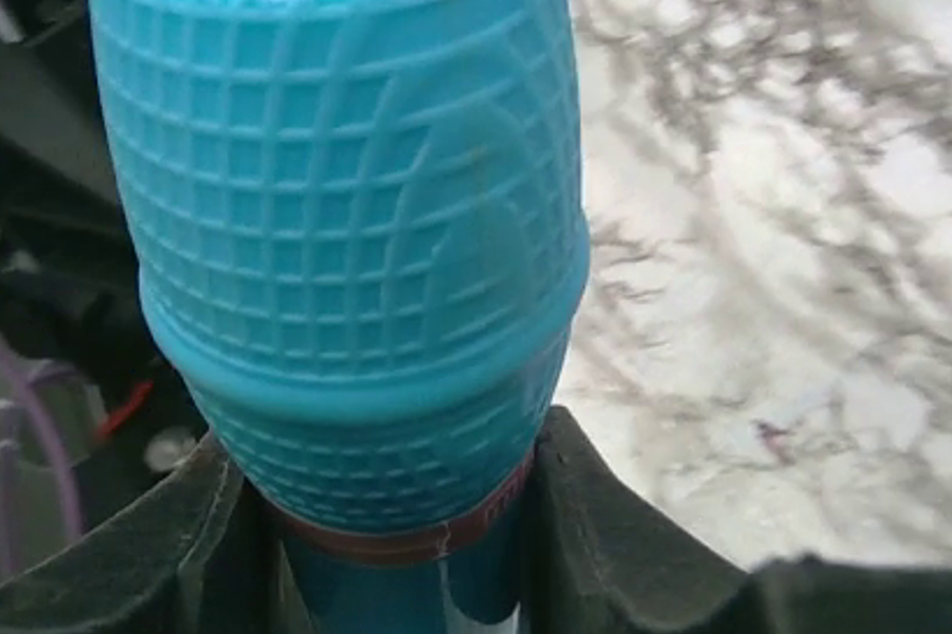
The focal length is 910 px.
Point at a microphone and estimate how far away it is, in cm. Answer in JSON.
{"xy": [335, 40], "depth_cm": 6.5}
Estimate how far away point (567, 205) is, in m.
0.084
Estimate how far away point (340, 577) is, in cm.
11.0
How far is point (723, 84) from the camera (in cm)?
55.2
